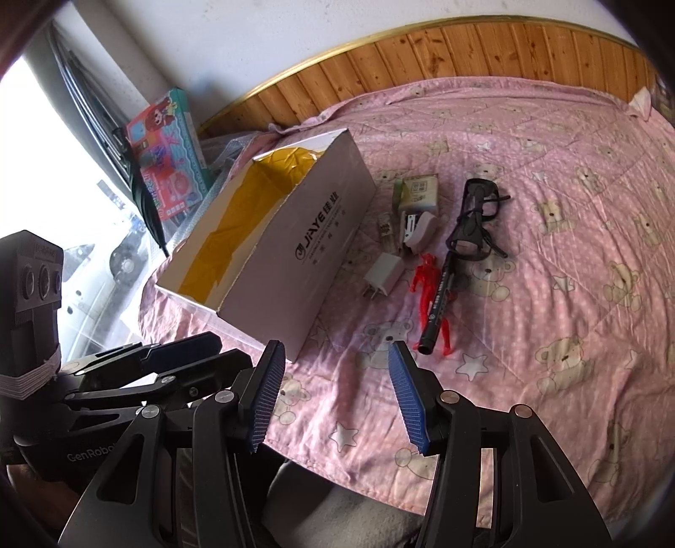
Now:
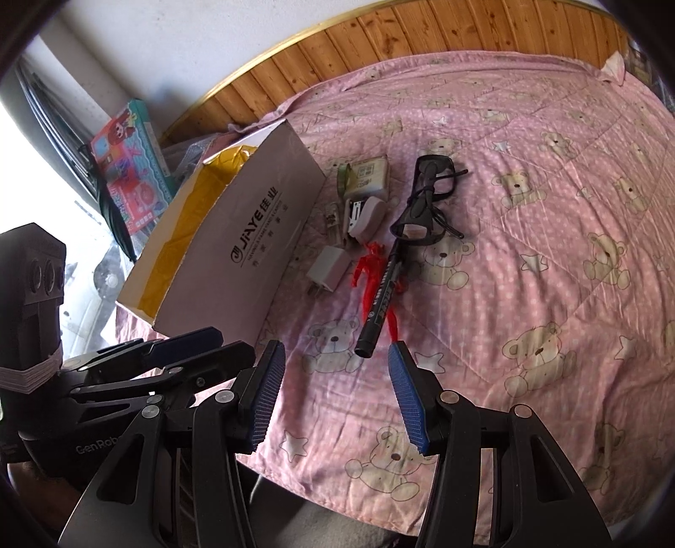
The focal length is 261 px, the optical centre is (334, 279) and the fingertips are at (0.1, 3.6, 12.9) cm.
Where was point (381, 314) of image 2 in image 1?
[440, 317]
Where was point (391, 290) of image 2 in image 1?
[447, 297]
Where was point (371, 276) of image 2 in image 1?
[427, 284]
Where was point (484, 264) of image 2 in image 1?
[522, 281]
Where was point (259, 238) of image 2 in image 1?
[320, 239]
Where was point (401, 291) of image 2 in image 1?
[451, 300]
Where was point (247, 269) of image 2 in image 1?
[308, 267]
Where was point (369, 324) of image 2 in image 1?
[431, 325]
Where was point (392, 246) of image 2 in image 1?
[445, 258]
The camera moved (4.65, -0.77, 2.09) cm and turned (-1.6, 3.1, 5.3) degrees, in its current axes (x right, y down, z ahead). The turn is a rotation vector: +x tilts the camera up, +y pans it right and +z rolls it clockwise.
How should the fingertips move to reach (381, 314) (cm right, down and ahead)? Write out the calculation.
Same point in image 1: (440, 317)
Lens distortion: too large to triangulate
Depth: about 19.4 cm
Right of the camera = (x - centre x) * depth / focal length = (381 - 334) * 19.4 / 261 = 3.5 cm
Down from the camera = (y - centre y) * depth / focal length = (314 - 279) * 19.4 / 261 = 2.6 cm
From the fingertips = (right, down, depth) - fingertips = (3.5, 2.6, 19.4) - (0.1, 3.6, 12.9) = (3.4, -1.0, 6.5) cm
Between the fingers? no
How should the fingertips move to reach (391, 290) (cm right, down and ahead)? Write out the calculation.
Same point in image 1: (447, 297)
Lens distortion: too large to triangulate
Depth: about 21.0 cm
Right of the camera = (x - centre x) * depth / focal length = (391 - 334) * 21.0 / 261 = 4.6 cm
Down from the camera = (y - centre y) * depth / focal length = (290 - 279) * 21.0 / 261 = 0.9 cm
From the fingertips = (right, down, depth) - fingertips = (4.6, 0.9, 21.0) - (0.1, 3.6, 12.9) = (4.5, -2.7, 8.1) cm
Between the fingers? no
